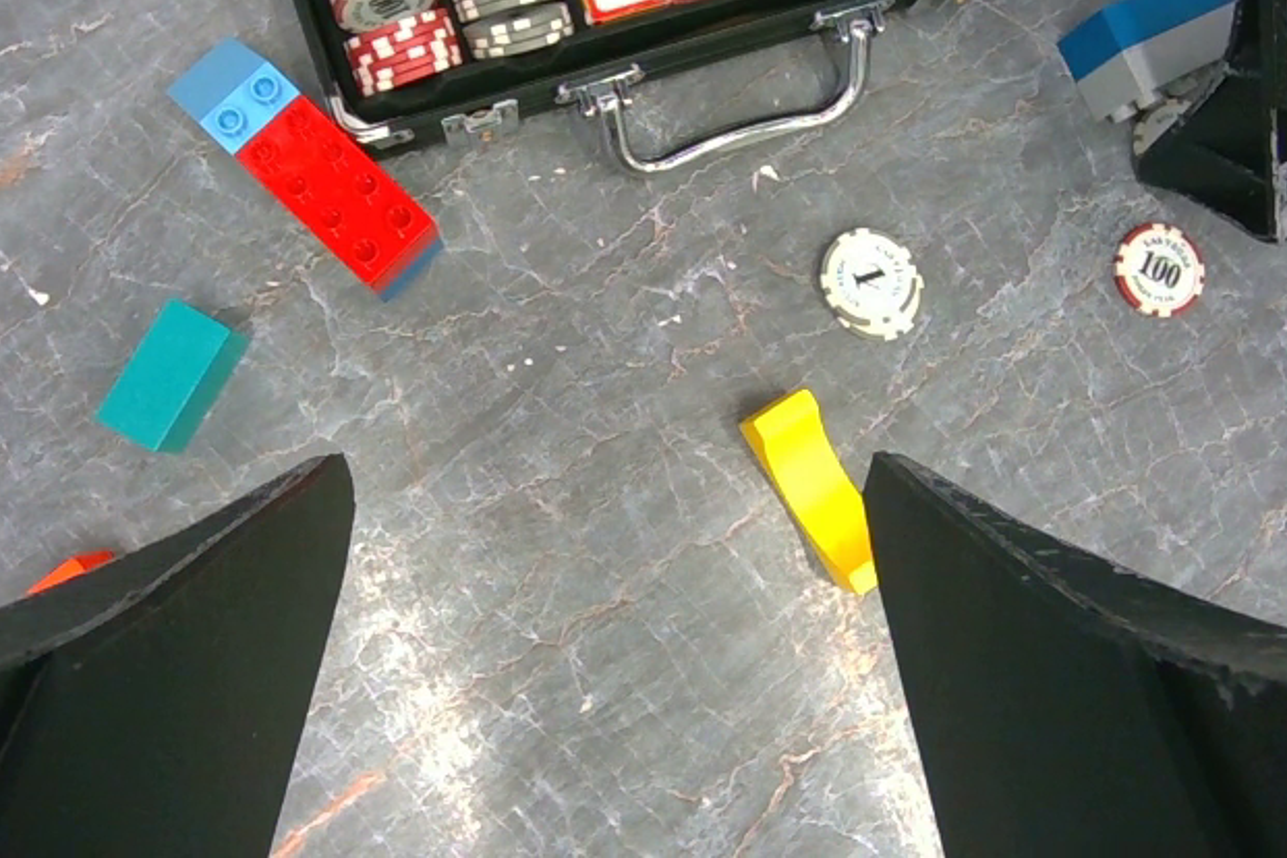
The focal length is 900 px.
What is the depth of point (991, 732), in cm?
10.0
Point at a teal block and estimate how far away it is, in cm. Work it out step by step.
Location: (181, 365)
Edge pixels: (135, 441), (208, 318)
Apparent size = √((208 − 135)² + (441 − 318)²) = 143 px
Actual size ≈ 4.9 cm
Depth = focal length × actual size ÷ apparent size = 900 × 4.9 ÷ 143 = 30.8 cm
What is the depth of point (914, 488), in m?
0.126
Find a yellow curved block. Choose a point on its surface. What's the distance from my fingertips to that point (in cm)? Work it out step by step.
Where the fingertips would meet: pixel (607, 475), depth ≈ 14.9 cm
Yellow curved block: pixel (784, 432), depth ≈ 33.5 cm
Ahead = object depth − fingertip depth = 33.5 − 14.9 = 18.6 cm
Right of the fingertips ≈ 6.3 cm
Down from the fingertips ≈ 0.7 cm
Distance = √(ahead² + right² + down²) = √(18.6² + 6.3² + 0.7²) = 19.7 cm
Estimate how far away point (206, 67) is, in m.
0.322
